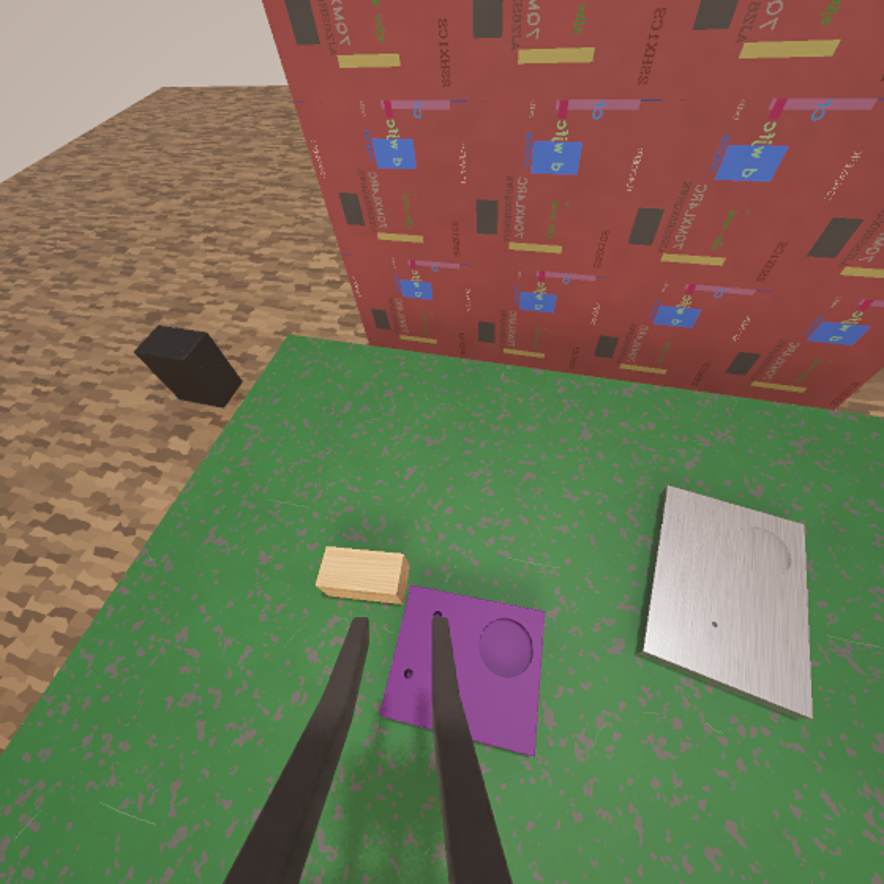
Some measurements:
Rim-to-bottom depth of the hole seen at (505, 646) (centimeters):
0.7 cm
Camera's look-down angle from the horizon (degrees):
56°
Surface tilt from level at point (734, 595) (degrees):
0°
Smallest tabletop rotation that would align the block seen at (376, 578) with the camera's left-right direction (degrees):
7°
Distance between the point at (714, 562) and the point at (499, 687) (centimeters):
19.3 cm
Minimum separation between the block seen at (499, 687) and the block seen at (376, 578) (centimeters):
0.7 cm
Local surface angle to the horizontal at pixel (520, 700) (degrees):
0°
